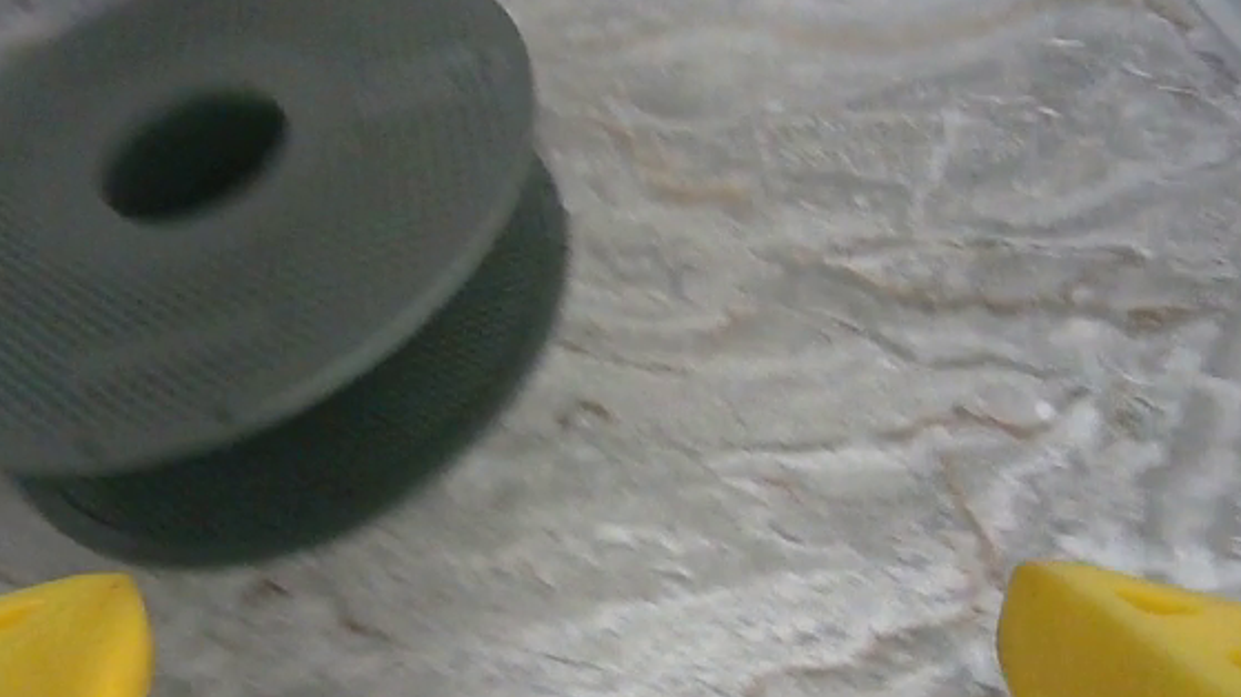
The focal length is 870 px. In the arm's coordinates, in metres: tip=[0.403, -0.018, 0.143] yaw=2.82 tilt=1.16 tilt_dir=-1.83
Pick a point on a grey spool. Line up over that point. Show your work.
Grey spool: pixel (83, 302)
Going straight down, the gripper lands: below the image
Gap right in the image ≈ -0.131 m
Gap up in the image ≈ 0.104 m
Image right, in the arm's axes = (cos(yaw), sin(yaw)) = (cos(2.82), sin(2.82)) = (-0.949, 0.316)
Image up, in the arm's axes = (-sin(yaw), cos(yaw)) = (-0.316, -0.949)
Move = gap right * image right + gap up * image up = -0.131 * (-0.949, 0.316) + 0.104 * (-0.316, -0.949) = (0.091, -0.140) m
New position = tip + move = (0.403, -0.018) + (0.091, -0.140) = (0.494, -0.158) m
Distance to move = sqrt(0.091^2 + (-0.140)^2) = 0.167 m
Already lined up (within 0.02 m)? 0.167 >= 0.02, so no
